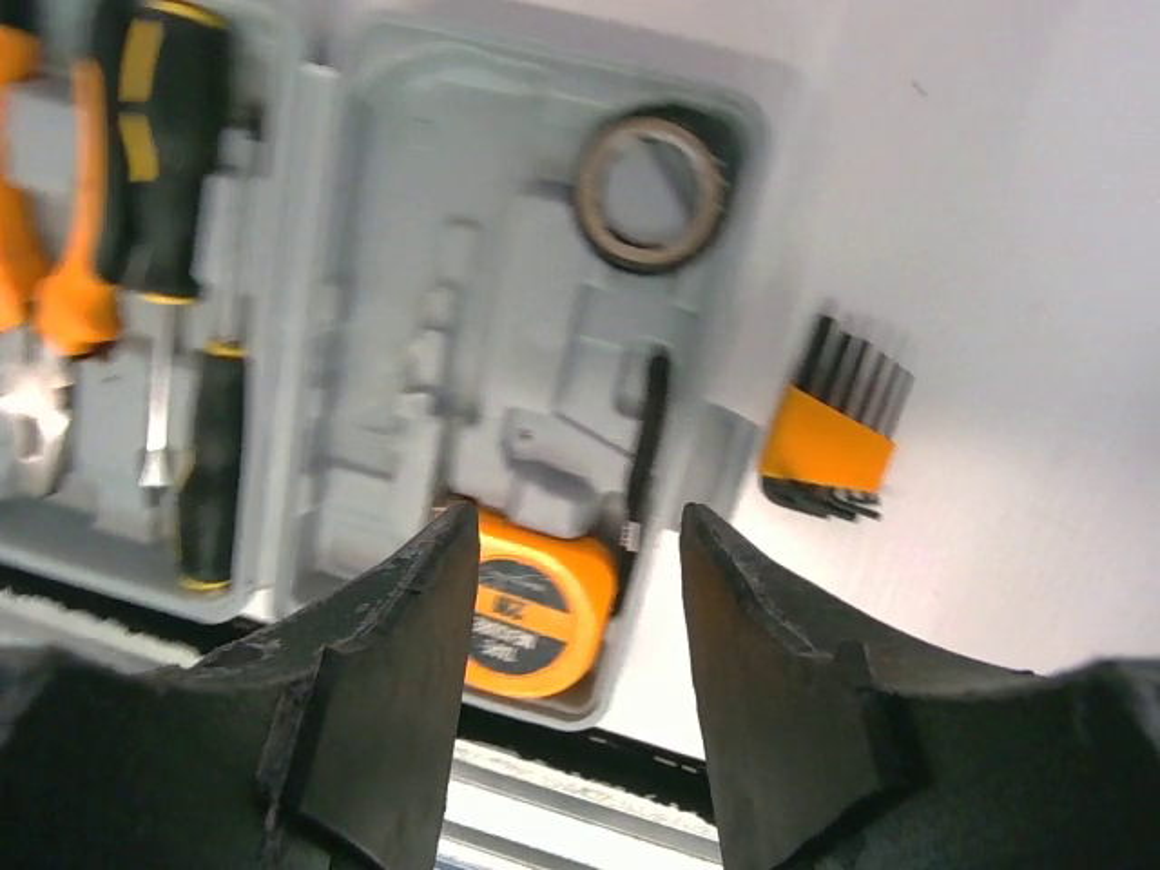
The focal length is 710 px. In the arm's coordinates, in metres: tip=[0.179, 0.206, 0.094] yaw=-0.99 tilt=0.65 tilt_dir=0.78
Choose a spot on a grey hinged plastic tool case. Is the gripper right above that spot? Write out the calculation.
Grey hinged plastic tool case: at (441, 316)
Where the gripper would land: (612, 426)
Error right in the image ≈ -0.053 m
Error up in the image ≈ 0.034 m
Image right, in the arm's axes = (cos(yaw), sin(yaw)) = (cos(-0.99), sin(-0.99)) = (0.549, -0.836)
Image up, in the arm's axes = (-sin(yaw), cos(yaw)) = (0.836, 0.549)
Move = error right × image right + error up × image up = -0.053 × (0.549, -0.836) + 0.034 × (0.836, 0.549) = (-0.001, 0.063) m
New position = tip + move = (0.179, 0.206) + (-0.001, 0.063) = (0.178, 0.269) m
Length of the move = √((-0.001)² + 0.063²) = 0.063 m
Lined up (within 0.02 m)? 0.063 ≥ 0.02, so no
